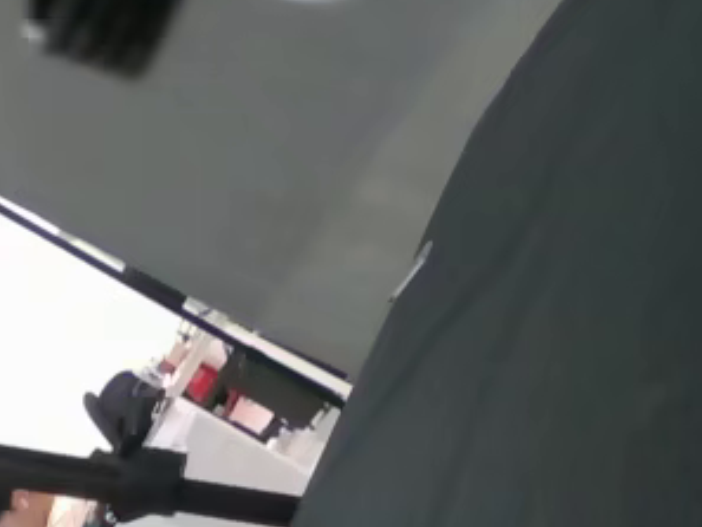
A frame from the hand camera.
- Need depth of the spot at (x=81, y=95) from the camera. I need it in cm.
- 194.7 cm
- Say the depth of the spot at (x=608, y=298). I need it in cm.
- 40.0 cm
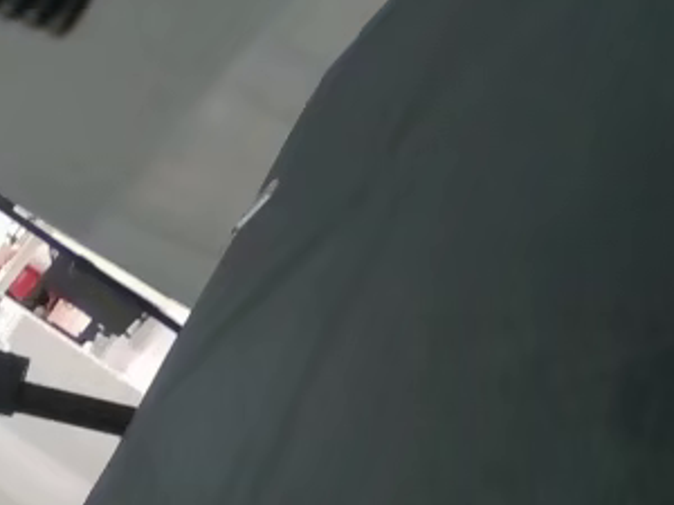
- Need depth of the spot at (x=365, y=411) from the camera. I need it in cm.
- 39.8 cm
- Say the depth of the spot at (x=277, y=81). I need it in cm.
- 183.5 cm
